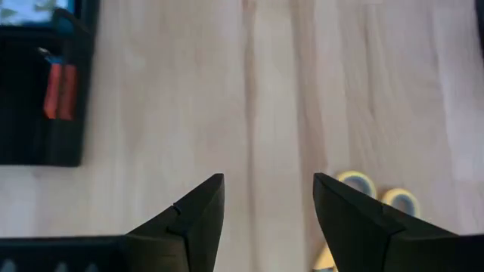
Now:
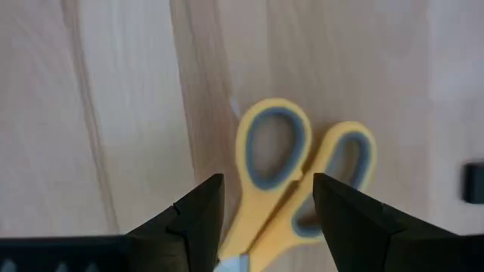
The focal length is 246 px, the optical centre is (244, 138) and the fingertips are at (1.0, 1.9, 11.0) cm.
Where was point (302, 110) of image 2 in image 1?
[368, 177]
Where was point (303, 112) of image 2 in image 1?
[369, 179]
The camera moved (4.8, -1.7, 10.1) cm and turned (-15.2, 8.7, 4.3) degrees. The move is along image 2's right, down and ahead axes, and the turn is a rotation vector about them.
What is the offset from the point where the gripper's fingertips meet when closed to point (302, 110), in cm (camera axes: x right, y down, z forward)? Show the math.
Match in image 1: (368, 177)
Lens distortion: small, but the shift is too small to rely on once the turn is undone
Depth ≈ 13.3 cm
Right of the camera = (x - centre x) · depth / focal length = (302 - 244) · 13.3 / 246 = 3.1 cm
Down from the camera = (y - centre y) · depth / focal length = (110 - 138) · 13.3 / 246 = -1.5 cm
From the fingertips = (right, down, depth) - fingertips = (3.1, -1.5, 13.3) - (1.0, 1.9, 11.0) = (2.1, -3.4, 2.3) cm
Would closing now pinch that exact spot? no
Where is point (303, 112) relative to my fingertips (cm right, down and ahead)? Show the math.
Match in image 1: (369, 179)
Lens distortion: small, but the shift is too small to rely on once the turn is undone
Depth ≈ 13.2 cm
Right of the camera = (x - centre x) · depth / focal length = (303 - 244) · 13.2 / 246 = 3.2 cm
Down from the camera = (y - centre y) · depth / focal length = (112 - 138) · 13.2 / 246 = -1.4 cm
From the fingertips = (right, down, depth) - fingertips = (3.2, -1.4, 13.2) - (1.0, 1.9, 11.0) = (2.2, -3.3, 2.2) cm
Would closing now pinch that exact spot? no
